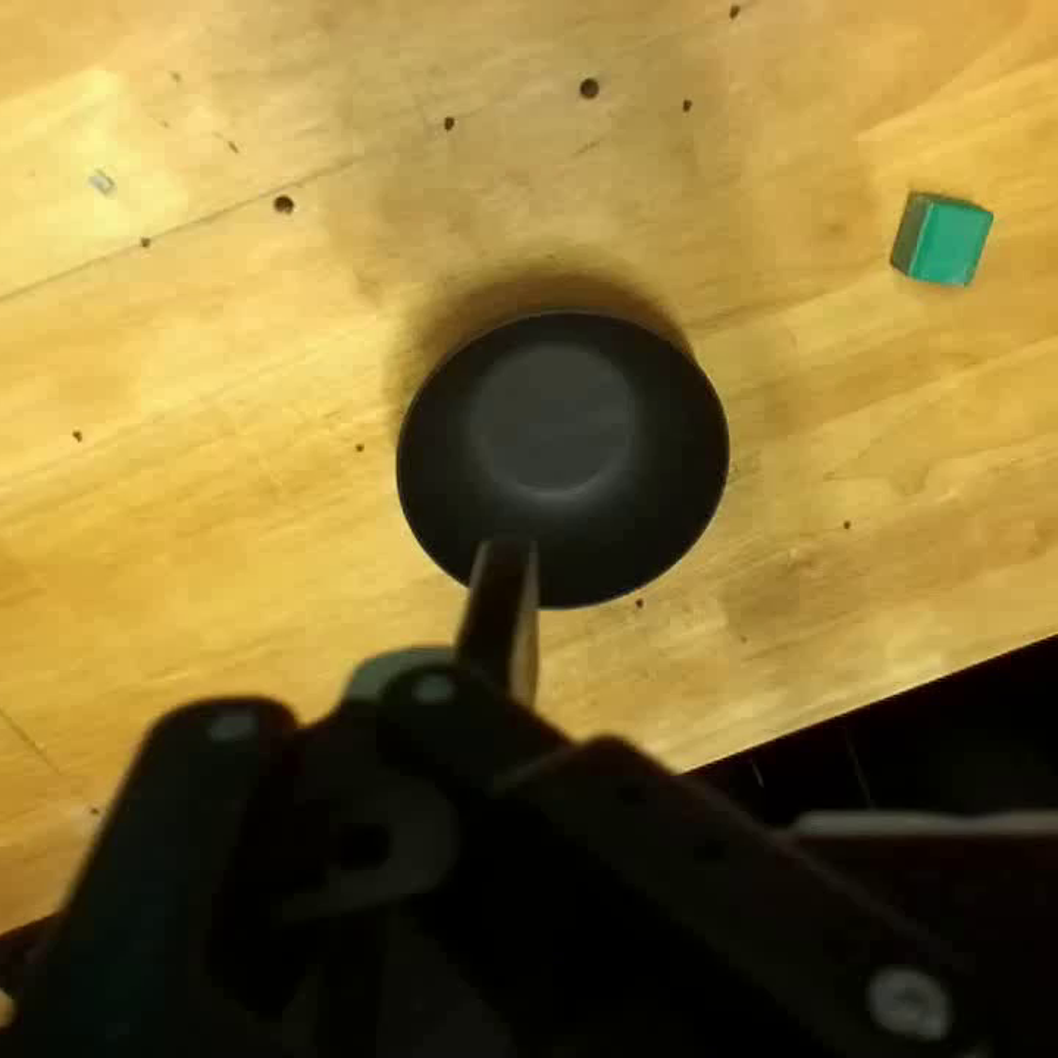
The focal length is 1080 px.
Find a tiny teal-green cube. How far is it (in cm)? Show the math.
Position in the image: (945, 243)
Edges: (897, 227), (982, 252)
Size in the image = √((982 − 897)² + (252 − 227)²) = 89 px
True size ≈ 4.6 cm
Depth = focal length × true size ÷ size in the image = 1080 × 4.6 ÷ 89 = 55.8 cm
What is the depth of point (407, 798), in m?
0.114
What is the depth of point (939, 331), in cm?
60.9
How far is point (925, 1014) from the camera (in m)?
0.069
